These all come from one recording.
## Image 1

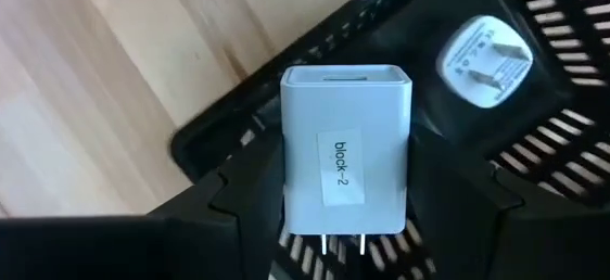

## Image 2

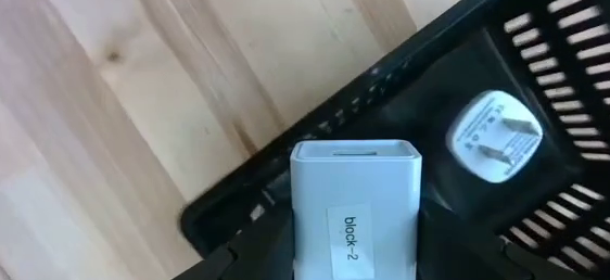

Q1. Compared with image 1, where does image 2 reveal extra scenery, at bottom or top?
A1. top

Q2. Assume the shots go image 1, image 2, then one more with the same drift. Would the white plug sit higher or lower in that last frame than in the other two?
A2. lower

